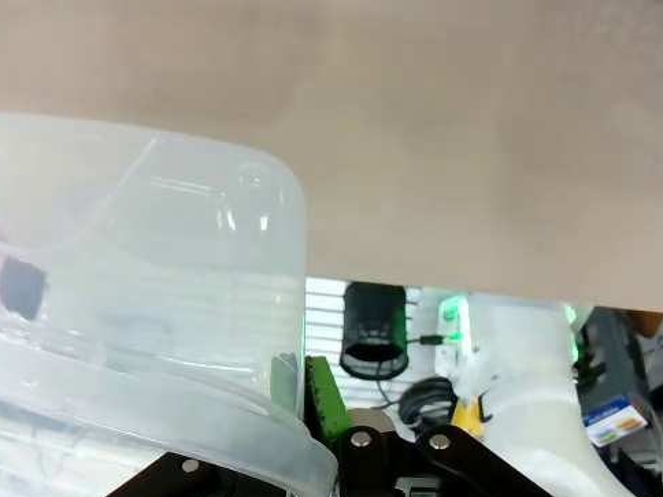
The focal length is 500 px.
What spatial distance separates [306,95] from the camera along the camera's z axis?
29.7cm

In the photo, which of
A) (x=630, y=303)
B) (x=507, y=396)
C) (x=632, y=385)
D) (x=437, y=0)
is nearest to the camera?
(x=437, y=0)

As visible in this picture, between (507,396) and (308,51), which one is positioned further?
(507,396)

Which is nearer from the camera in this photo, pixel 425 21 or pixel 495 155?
pixel 425 21

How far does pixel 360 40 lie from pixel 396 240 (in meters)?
0.154

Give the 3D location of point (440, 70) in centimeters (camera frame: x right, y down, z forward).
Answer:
(6.6, -10.6, 28.1)

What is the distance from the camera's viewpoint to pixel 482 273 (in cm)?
38.8

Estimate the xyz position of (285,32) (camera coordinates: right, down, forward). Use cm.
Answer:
(-2.5, -12.6, 27.0)

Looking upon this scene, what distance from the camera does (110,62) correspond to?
0.282m

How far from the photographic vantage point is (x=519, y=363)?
1.569 feet

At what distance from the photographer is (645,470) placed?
5.492 feet

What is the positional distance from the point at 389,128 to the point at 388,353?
32.4 cm

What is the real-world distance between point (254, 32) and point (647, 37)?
244 mm

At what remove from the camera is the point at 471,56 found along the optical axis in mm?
273

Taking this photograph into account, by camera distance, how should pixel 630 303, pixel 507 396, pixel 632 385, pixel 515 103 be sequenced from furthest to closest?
pixel 632 385 > pixel 507 396 > pixel 630 303 > pixel 515 103

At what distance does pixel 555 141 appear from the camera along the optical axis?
1.001ft

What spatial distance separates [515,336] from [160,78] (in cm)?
42.0

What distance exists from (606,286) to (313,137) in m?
0.282

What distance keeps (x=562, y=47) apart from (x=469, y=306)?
0.355 meters

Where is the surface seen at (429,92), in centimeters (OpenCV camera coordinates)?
(6.0, -9.5, 29.1)

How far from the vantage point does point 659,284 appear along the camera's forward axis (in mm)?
384

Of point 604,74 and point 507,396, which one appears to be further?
point 507,396

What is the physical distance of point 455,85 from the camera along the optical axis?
28.6cm
